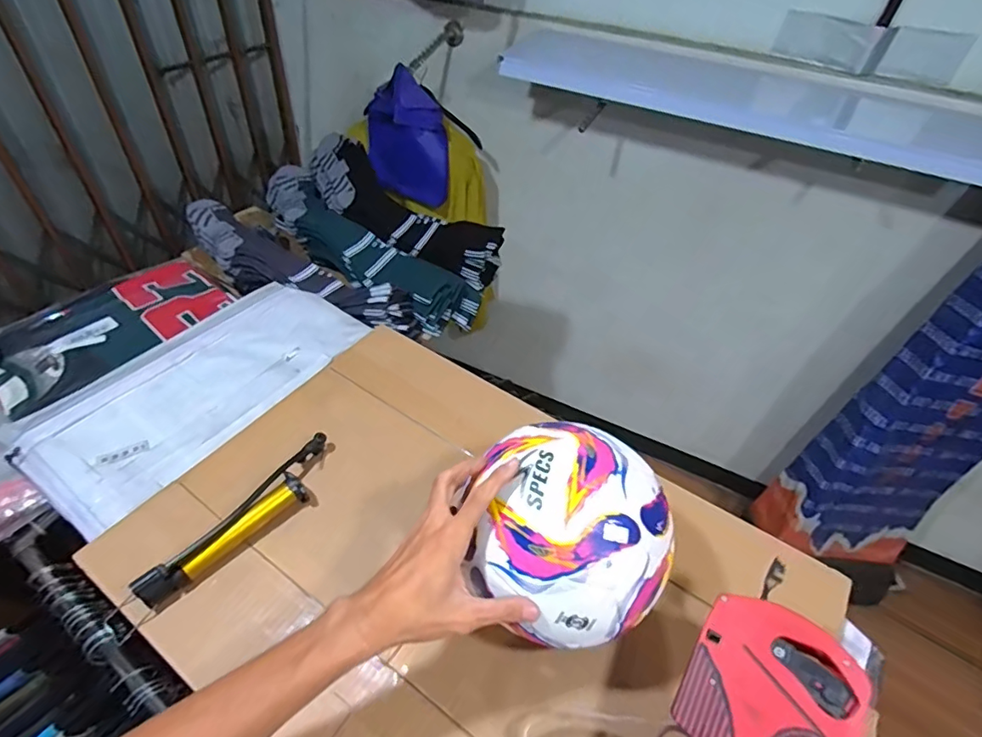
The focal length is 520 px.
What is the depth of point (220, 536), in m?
0.59
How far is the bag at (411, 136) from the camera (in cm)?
144.2
